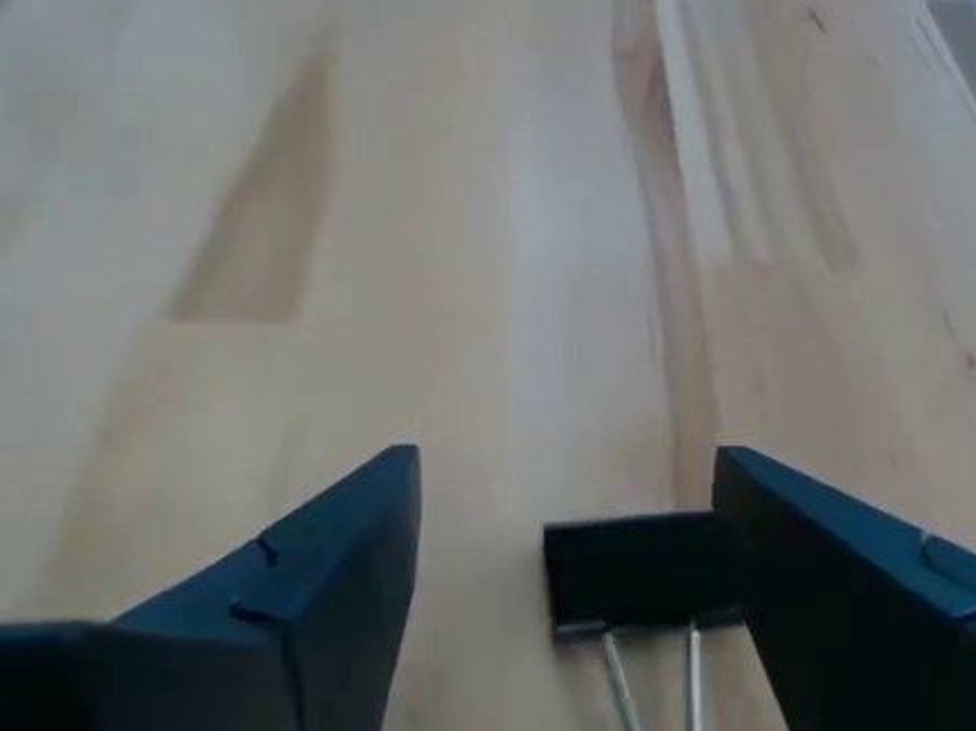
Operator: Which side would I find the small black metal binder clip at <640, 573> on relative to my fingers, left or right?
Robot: right
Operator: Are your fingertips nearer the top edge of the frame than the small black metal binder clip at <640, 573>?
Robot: yes
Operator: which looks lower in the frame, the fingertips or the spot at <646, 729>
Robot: the spot at <646, 729>
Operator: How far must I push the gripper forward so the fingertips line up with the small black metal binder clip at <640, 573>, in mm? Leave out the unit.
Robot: 7
